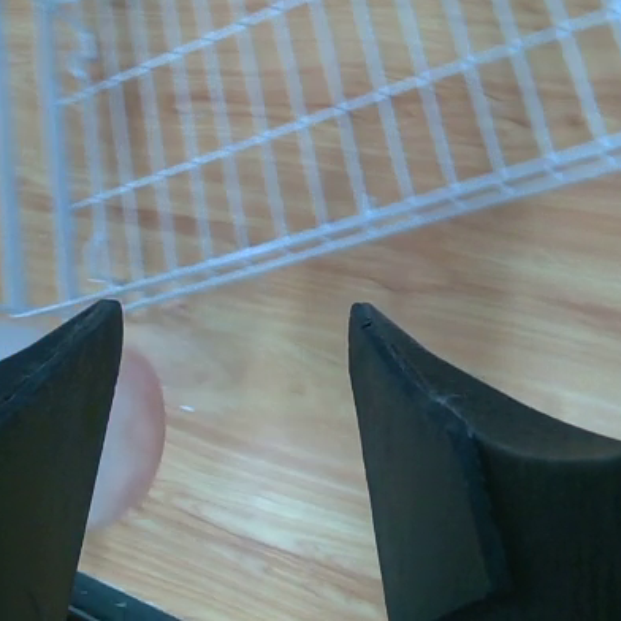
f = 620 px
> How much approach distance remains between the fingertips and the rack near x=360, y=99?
around 26.7 cm
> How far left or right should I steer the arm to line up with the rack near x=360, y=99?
right by 7.6 cm
